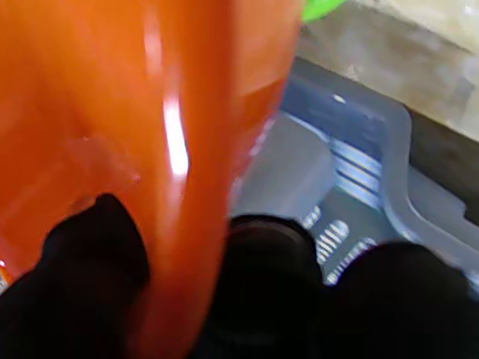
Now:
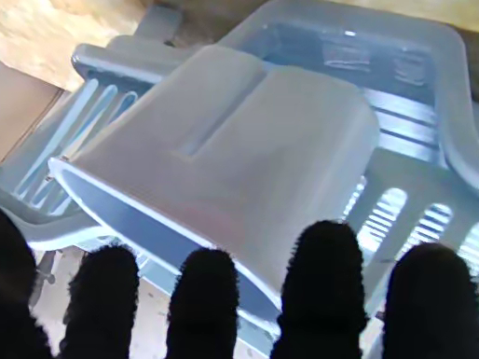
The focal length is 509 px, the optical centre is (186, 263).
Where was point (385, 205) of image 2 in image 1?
[330, 233]
